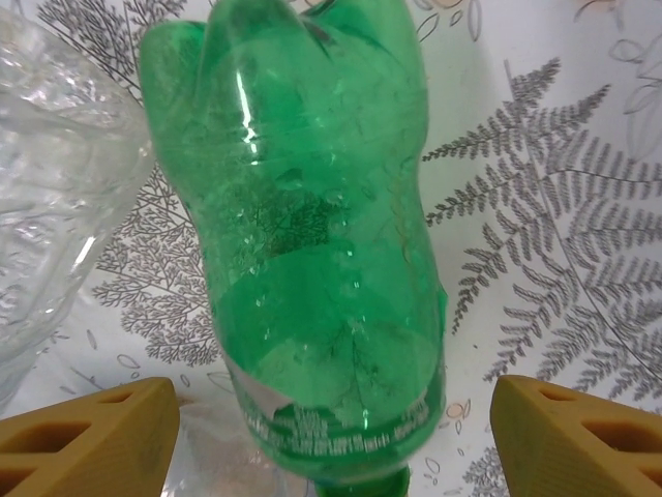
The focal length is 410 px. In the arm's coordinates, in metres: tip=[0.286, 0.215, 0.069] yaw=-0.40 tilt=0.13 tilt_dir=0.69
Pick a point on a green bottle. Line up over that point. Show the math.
Green bottle: pixel (321, 269)
Where the gripper would land: (334, 396)
Error right in the picture ≈ -0.002 m
Error up in the picture ≈ 0.032 m
Picture right, in the arm's axes = (cos(yaw), sin(yaw)) = (cos(-0.40), sin(-0.40)) = (0.921, -0.389)
Picture up, in the arm's axes = (-sin(yaw), cos(yaw)) = (0.389, 0.921)
Move = error right × picture right + error up × picture up = -0.002 × (0.921, -0.389) + 0.032 × (0.389, 0.921) = (0.011, 0.030) m
Target = tip + move = (0.286, 0.215) + (0.011, 0.030) = (0.297, 0.245) m
Length of the move = √(0.011² + 0.030²) = 0.032 m
Lined up before moving (within 0.02 m)? 0.032 ≥ 0.02, so no
